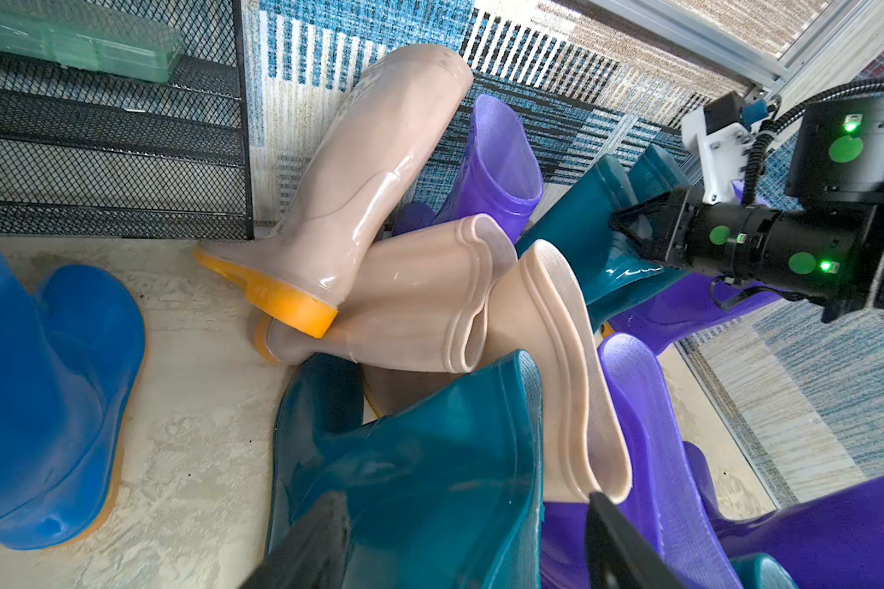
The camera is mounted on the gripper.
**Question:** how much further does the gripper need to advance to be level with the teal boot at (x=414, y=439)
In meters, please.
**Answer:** 0.131 meters

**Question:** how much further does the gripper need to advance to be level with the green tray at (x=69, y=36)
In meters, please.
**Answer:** 0.183 meters

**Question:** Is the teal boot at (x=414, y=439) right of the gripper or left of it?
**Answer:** Left

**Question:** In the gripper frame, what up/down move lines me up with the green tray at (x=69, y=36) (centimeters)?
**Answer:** Up: 12.1 centimeters

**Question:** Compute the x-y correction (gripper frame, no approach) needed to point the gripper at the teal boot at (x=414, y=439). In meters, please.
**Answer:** Left: 0.038 meters; down: 0.112 meters

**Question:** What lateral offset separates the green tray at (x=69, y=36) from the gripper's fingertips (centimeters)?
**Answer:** Left: 22.2 centimeters

